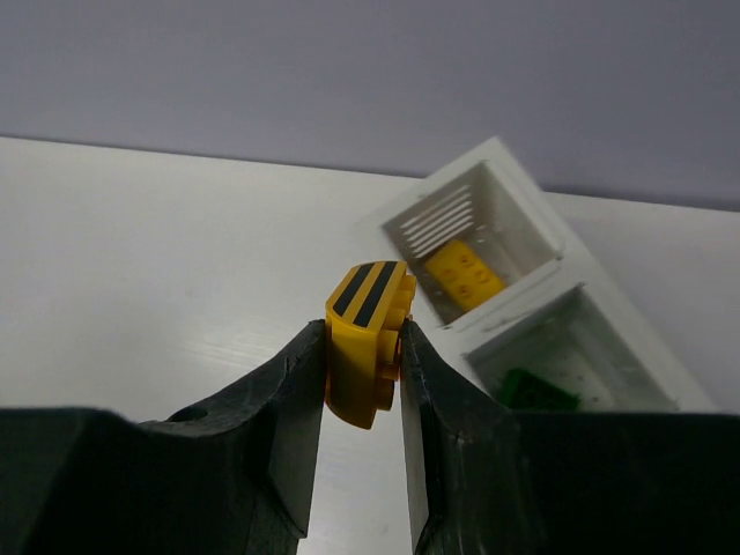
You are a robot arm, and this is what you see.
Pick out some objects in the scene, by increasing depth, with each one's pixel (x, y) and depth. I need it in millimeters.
green toy brick: [520, 390], 318 mm
white plastic bin: [560, 317], 338 mm

